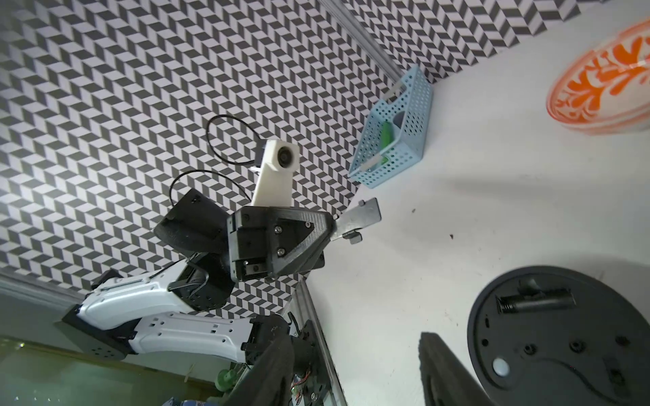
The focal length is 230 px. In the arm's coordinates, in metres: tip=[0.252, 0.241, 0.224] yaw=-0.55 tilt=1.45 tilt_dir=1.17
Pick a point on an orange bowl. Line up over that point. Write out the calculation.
Orange bowl: pixel (605, 76)
Where the gripper would land: below the picture
Offset right in the picture ~ 0.217 m
Offset up in the picture ~ 0.224 m
Picture right, in the arm's axes = (cos(yaw), sin(yaw)) = (cos(-0.55), sin(-0.55)) = (0.853, -0.523)
Picture up, in the arm's axes = (-sin(yaw), cos(yaw)) = (0.523, 0.853)
Move = offset right * picture right + offset up * picture up = 0.217 * (0.853, -0.523) + 0.224 * (0.523, 0.853) = (0.302, 0.078) m
Target = tip + move = (0.252, 0.241) + (0.302, 0.078) = (0.554, 0.319) m
Distance to move = sqrt(0.302**2 + 0.078**2) = 0.312 m
Lined up to begin with (within 0.02 m)? 0.312 >= 0.02, so no
